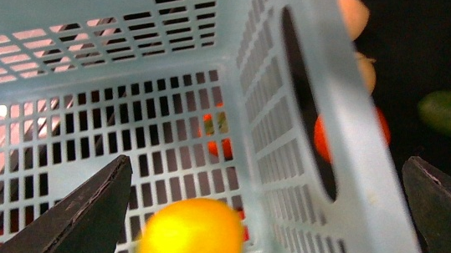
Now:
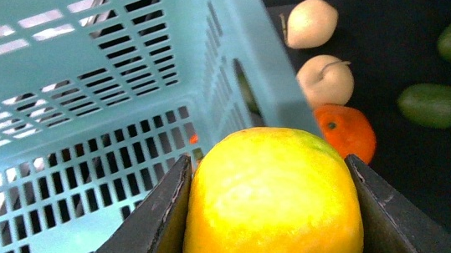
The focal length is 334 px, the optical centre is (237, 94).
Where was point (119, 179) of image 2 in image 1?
[141, 128]
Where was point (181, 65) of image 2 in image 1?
[221, 26]
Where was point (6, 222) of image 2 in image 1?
[30, 148]
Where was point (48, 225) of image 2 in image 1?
[68, 158]
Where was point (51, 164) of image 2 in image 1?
[80, 102]
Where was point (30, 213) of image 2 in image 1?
[53, 144]
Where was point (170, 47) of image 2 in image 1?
[215, 3]
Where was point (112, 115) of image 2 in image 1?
[145, 66]
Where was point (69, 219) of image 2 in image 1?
[88, 156]
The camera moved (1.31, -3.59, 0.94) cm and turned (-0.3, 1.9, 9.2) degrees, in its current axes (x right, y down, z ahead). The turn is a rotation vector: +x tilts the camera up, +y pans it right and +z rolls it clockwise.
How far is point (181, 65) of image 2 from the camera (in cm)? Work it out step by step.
Same point in image 1: (221, 26)
Lens distortion: small
With the camera's turn undone = (221, 26) rotated by (0.3, -1.9, -9.2) degrees = (199, 28)
Disparity in y = 28 - 65 = -37 px
Pixels from centre = 28 - 94 = -66 px
Depth = (focal length · move down - pixels from centre · move ahead) / disparity = (334 · (-3.59) - (-66) · 0.94) / (-37) = (-1199.06 - (-62.04)) / (-37) = -1137.02 / (-37) = 30.7 cm
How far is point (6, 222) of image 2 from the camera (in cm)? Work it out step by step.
Same point in image 1: (30, 148)
Lens distortion: small
With the camera's turn undone = (30, 148) rotated by (0.3, -1.9, -9.2) degrees = (26, 181)
Disparity in y = 181 - 222 = -41 px
Pixels from centre = 181 - 94 = 87 px
Depth = (focal length · move down - pixels from centre · move ahead) / disparity = (334 · (-3.59) - 87 · 0.94) / (-41) = (-1199.06 - 81.78) / (-41) = -1280.84 / (-41) = 31.2 cm
